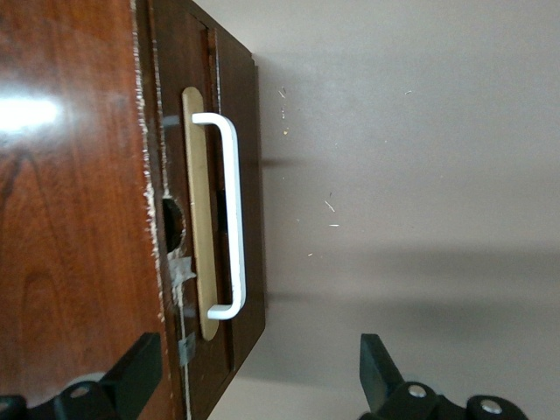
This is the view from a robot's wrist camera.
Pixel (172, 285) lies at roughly 9 inches from the camera.
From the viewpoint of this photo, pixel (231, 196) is 10 inches away.
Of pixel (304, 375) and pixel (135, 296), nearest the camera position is pixel (135, 296).
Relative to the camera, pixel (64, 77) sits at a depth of 9 inches.
